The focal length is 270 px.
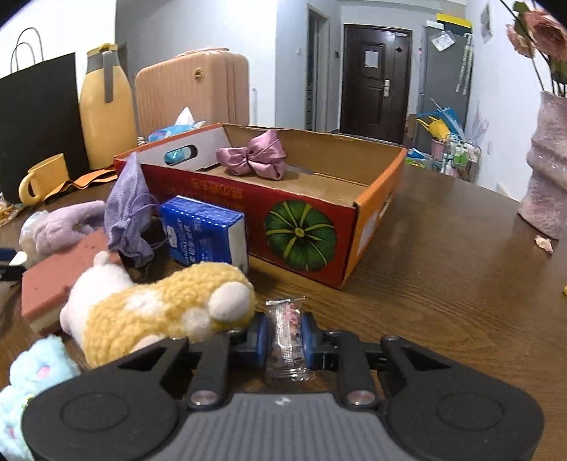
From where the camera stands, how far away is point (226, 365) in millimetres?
69

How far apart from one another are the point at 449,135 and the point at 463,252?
2.103 metres

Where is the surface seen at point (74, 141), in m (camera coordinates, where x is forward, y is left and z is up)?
(0.477, 0.505, 0.233)

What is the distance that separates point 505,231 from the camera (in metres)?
0.284

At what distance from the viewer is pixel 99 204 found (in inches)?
9.23

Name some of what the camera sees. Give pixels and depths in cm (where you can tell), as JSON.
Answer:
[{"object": "box", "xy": [376, 198]}, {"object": "brown wooden table", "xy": [445, 269], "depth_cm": 21.5}, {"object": "sachet", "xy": [287, 338], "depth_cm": 12.2}, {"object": "lamb", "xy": [157, 309], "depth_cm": 10.6}]

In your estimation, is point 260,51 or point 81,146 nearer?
point 81,146

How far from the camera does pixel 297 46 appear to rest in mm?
2654

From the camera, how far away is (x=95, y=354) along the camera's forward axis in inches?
3.40

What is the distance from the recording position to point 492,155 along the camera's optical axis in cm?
120.1

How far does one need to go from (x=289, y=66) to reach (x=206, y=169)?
2.865 m

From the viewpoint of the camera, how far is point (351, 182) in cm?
37.5

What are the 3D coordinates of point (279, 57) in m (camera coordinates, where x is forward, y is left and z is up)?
(2.426, 0.039, 1.862)

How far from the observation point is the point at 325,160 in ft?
1.262

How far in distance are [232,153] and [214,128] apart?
0.096 m

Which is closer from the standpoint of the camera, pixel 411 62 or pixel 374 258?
pixel 374 258

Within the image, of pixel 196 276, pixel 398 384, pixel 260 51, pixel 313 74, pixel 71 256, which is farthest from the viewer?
pixel 313 74

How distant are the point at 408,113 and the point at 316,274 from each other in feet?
15.083
